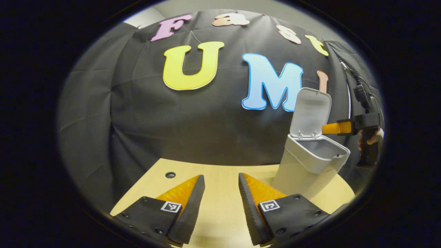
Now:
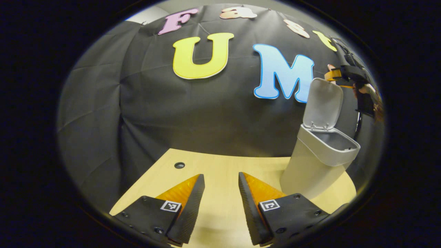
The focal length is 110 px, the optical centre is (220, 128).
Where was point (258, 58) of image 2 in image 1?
[247, 68]
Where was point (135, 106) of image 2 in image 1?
[126, 115]
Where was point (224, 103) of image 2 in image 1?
[212, 114]
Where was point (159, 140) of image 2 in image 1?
[149, 149]
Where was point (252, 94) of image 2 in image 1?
[240, 106]
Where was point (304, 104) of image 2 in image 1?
[292, 113]
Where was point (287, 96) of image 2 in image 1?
[275, 106]
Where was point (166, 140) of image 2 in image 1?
[157, 150]
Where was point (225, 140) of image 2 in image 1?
[214, 150]
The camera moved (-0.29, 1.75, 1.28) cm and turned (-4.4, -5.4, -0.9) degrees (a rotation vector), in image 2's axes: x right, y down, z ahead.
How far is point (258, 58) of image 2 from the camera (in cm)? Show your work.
Match in image 1: (247, 68)
Lens distortion: too large to triangulate
Depth: about 41.4 cm
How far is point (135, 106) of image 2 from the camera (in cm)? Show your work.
Match in image 1: (126, 115)
Lens distortion: too large to triangulate
Depth: about 58.2 cm
